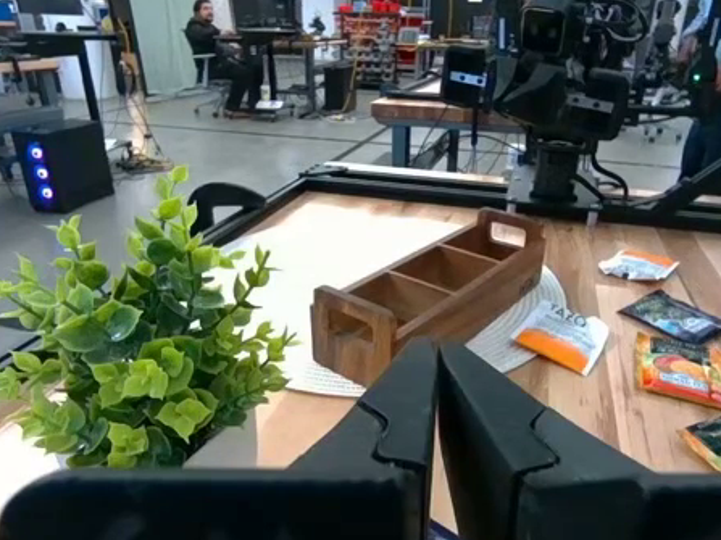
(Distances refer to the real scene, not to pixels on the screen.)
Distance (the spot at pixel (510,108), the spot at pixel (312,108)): 4.70 m
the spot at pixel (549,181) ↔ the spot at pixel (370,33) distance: 4.38 m
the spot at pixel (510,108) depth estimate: 0.48 m
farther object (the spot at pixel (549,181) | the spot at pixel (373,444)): The spot at pixel (549,181)
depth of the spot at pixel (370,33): 4.62 m
